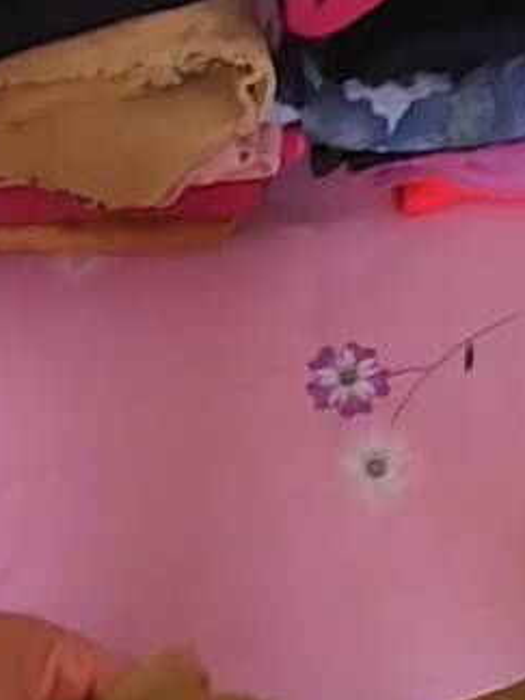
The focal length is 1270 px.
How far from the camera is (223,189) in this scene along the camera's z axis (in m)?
0.681

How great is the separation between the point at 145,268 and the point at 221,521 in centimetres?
15.5

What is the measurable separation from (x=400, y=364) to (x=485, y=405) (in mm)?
52

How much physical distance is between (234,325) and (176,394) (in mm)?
51

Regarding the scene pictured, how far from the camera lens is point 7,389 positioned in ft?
2.352

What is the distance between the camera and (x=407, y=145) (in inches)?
26.95

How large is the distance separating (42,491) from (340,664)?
0.182m

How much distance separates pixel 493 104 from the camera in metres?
0.671

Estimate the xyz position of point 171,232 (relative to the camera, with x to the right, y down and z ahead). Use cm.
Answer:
(-5.2, -6.9, 74.1)

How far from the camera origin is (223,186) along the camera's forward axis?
676 mm

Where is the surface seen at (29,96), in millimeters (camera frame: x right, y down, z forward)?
(-116, -127, 636)

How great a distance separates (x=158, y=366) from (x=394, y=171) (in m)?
0.176

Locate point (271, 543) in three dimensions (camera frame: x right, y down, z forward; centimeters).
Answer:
(0.5, 10.0, 68.0)

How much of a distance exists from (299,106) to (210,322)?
0.138 m

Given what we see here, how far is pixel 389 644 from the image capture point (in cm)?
65.6

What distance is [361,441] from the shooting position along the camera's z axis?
2.281 ft

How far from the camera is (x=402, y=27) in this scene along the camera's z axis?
64.5 cm

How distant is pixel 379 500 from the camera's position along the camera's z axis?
0.682 metres
